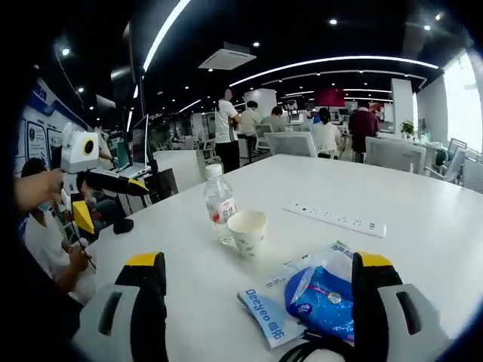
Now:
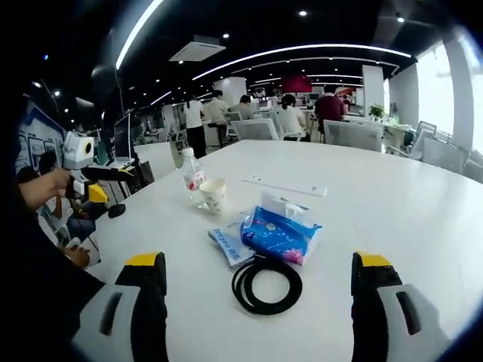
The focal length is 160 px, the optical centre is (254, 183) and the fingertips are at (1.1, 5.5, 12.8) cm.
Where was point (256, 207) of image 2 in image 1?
[317, 266]
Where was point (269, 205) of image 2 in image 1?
[334, 266]
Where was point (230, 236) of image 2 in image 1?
[270, 301]
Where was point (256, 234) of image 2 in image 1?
[315, 308]
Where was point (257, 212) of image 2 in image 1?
[317, 274]
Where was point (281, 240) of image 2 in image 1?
[348, 317]
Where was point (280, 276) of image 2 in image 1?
[337, 356]
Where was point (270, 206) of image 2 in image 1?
[336, 267]
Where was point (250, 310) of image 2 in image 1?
out of view
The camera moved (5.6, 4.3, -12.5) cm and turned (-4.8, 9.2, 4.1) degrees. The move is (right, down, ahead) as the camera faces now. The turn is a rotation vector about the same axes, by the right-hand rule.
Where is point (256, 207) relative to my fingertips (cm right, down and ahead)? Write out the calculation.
Same point in image 1: (317, 266)
Lens distortion: too large to triangulate
Depth ~ 32.9 cm
Right of the camera ~ 0.5 cm
Down from the camera ~ 4.8 cm
Offset = (right, down, depth) - fingertips = (0.5, 4.8, 32.9) - (1.1, 5.5, 12.8) = (-0.6, -0.7, 20.1) cm
Between the fingers? no
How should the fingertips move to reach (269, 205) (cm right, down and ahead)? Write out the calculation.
Same point in image 1: (334, 266)
Lens distortion: too large to triangulate
Depth ~ 30.3 cm
Right of the camera = (x - centre x) * depth / focal length = (269 - 254) * 30.3 / 160 = 2.8 cm
Down from the camera = (y - centre y) * depth / focal length = (205 - 183) * 30.3 / 160 = 4.2 cm
Offset = (right, down, depth) - fingertips = (2.8, 4.2, 30.3) - (1.1, 5.5, 12.8) = (1.7, -1.3, 17.5) cm
Between the fingers? no
